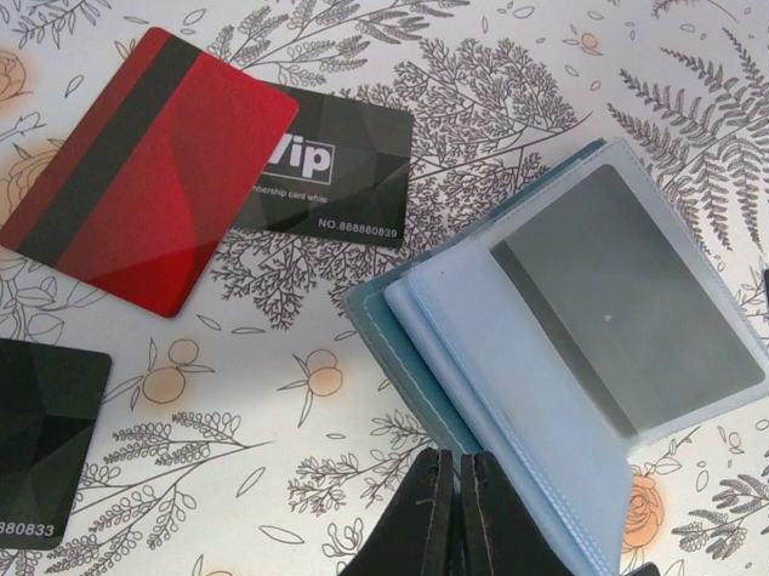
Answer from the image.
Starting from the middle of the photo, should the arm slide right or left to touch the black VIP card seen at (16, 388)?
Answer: left
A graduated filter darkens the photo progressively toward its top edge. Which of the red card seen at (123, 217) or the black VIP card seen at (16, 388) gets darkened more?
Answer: the red card
